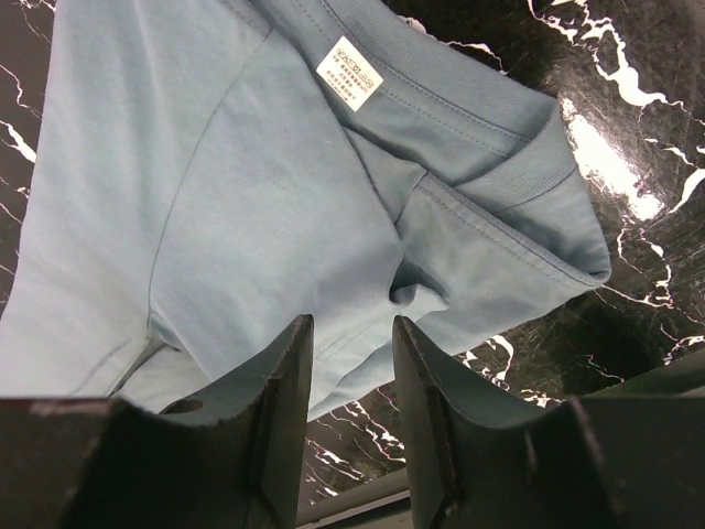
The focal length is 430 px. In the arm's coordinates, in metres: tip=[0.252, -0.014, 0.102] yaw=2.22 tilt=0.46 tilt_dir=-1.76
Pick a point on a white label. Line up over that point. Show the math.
White label: pixel (346, 71)
Spot straight below the gripper: (406, 225)
Offset right in the picture ≈ -0.028 m
Offset up in the picture ≈ 0.072 m
Picture right, in the arm's axes = (cos(yaw), sin(yaw)) = (cos(2.22), sin(2.22)) = (-0.605, 0.797)
Picture up, in the arm's axes = (-sin(yaw), cos(yaw)) = (-0.797, -0.605)
Move = offset right × picture right + offset up × picture up = -0.028 × (-0.605, 0.797) + 0.072 × (-0.797, -0.605) = (-0.040, -0.066) m
New position = tip + move = (0.252, -0.014) + (-0.040, -0.066) = (0.212, -0.080) m
Distance to move = √((-0.040)² + (-0.066)²) = 0.077 m
Lined up to begin with (within 0.02 m)? 0.077 ≥ 0.02, so no
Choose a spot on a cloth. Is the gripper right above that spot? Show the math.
Cloth: pixel (216, 201)
Spot straight below the gripper: (406, 225)
Offset right in the picture ≈ -0.116 m
Offset up in the picture ≈ -0.002 m
Picture right, in the arm's axes = (cos(yaw), sin(yaw)) = (cos(2.22), sin(2.22)) = (-0.605, 0.797)
Picture up, in the arm's axes = (-sin(yaw), cos(yaw)) = (-0.797, -0.605)
Move = offset right × picture right + offset up × picture up = -0.116 × (-0.605, 0.797) + (-0.002) × (-0.797, -0.605) = (0.072, -0.091) m
New position = tip + move = (0.252, -0.014) + (0.072, -0.091) = (0.324, -0.105) m
Distance to move = √(0.072² + (-0.091)²) = 0.116 m
Lined up (within 0.02 m)? 0.116 ≥ 0.02, so no
